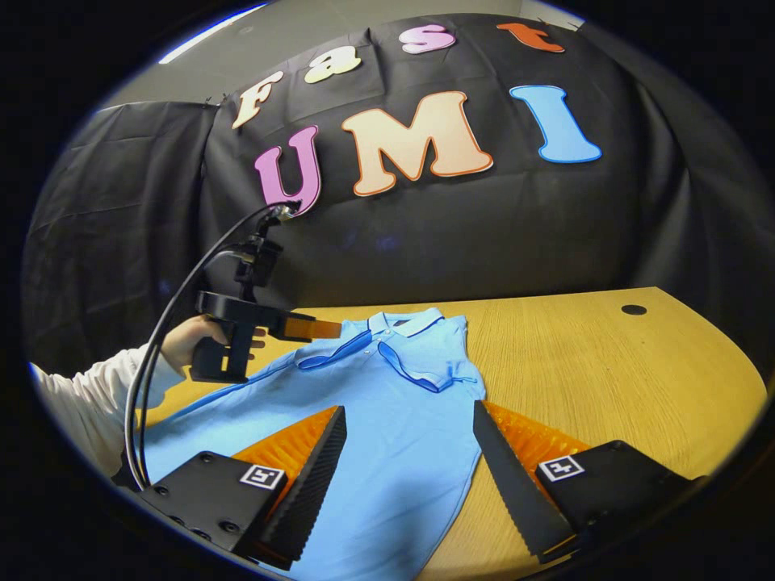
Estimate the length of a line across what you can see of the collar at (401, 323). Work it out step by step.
Actual span ≈ 14.6 cm
Edge pixels: (368, 326), (437, 320)
Span in the image = √((437 - 368)² + (326 - 320)²) = 69 px
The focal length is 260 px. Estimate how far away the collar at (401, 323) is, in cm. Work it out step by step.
Depth = focal length · actual span / span in the image = 260 · 14.6 / 69 = 55.0 cm
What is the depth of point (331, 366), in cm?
39.1
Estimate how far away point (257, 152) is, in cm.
65.2
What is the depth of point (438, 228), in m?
0.61
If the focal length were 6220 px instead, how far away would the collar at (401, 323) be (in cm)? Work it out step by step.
Depth = focal length · actual span / span in the image = 6220 · 14.6 / 69 = 1316.1 cm
